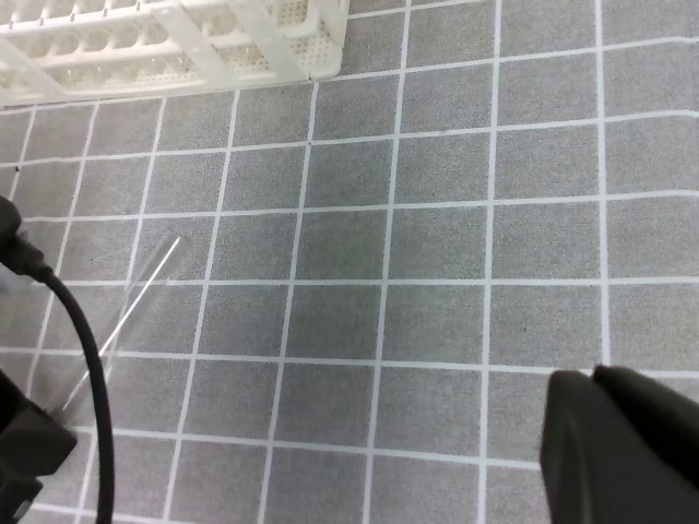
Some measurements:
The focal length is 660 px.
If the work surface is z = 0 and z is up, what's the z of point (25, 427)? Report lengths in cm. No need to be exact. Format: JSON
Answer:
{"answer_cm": 3}
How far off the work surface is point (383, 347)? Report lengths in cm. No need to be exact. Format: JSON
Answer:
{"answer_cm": 0}
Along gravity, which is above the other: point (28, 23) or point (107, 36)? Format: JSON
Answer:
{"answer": "point (28, 23)"}
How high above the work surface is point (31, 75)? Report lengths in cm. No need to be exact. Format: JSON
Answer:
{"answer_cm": 3}
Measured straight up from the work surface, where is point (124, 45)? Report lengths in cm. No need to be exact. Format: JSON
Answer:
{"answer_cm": 4}
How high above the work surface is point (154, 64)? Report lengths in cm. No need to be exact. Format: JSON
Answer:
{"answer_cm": 2}
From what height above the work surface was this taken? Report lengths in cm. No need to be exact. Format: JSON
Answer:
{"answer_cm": 29}
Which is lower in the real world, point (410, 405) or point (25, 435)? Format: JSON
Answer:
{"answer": "point (410, 405)"}
